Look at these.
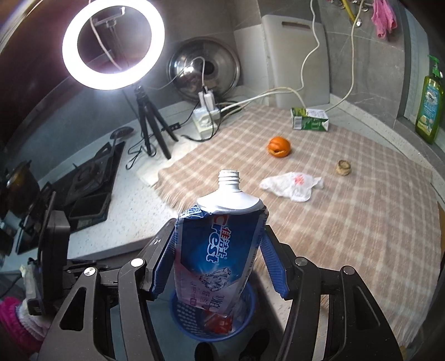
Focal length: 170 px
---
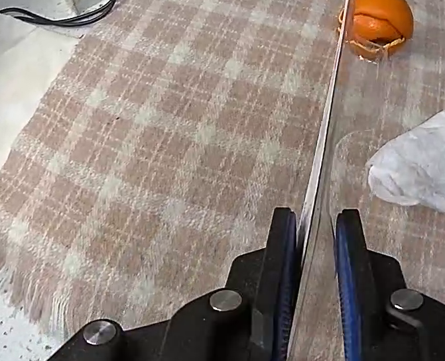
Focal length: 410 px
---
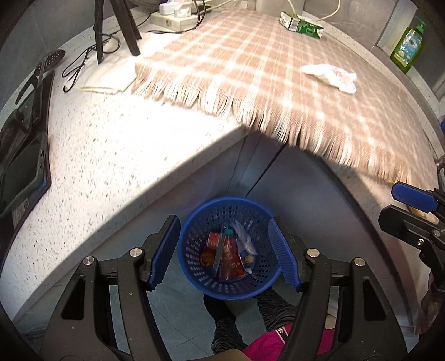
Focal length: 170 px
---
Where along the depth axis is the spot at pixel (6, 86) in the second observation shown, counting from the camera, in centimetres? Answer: Around 26.3 cm.
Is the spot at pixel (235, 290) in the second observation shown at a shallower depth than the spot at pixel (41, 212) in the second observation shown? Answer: yep
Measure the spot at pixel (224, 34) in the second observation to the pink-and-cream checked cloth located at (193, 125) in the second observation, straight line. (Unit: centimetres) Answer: roughly 7.3 cm
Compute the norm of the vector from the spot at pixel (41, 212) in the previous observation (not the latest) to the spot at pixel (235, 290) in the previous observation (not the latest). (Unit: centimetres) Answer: About 15.9 cm apart.
